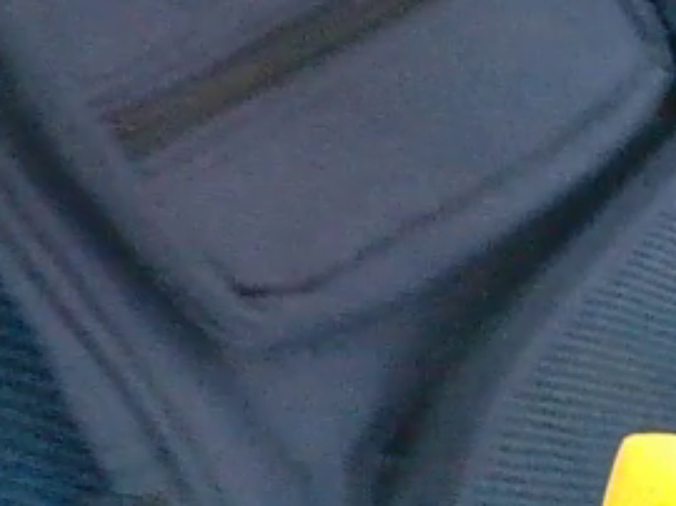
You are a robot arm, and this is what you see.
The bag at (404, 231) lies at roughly 6.9 in from the camera.
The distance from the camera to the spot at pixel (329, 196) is 6.6 in.
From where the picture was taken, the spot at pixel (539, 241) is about 7.9 in away.
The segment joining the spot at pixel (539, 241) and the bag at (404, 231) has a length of 1.5 in.
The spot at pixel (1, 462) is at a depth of 6.5 in.
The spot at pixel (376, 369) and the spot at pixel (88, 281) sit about 2.2 in from each other.
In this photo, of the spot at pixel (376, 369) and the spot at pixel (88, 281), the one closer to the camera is the spot at pixel (88, 281).
